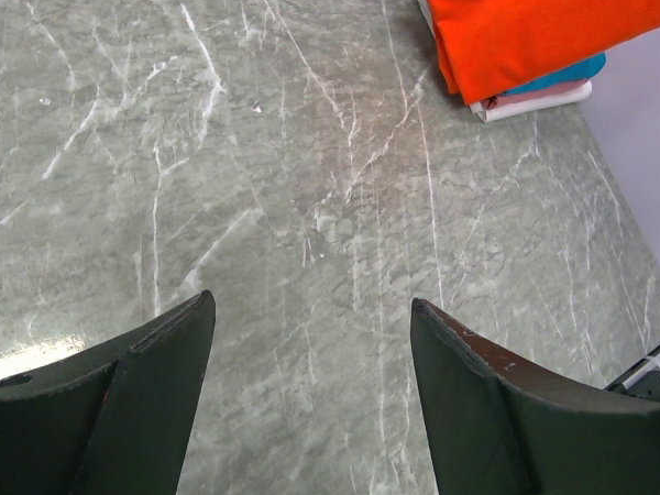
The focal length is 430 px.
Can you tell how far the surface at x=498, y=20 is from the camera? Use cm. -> 46.9cm
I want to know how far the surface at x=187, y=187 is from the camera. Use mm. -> 365mm
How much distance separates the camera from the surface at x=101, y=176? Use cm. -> 33.6cm
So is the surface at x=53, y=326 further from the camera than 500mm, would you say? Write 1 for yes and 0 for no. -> 0
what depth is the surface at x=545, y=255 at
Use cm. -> 55.9cm
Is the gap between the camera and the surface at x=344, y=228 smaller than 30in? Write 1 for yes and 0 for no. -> 1
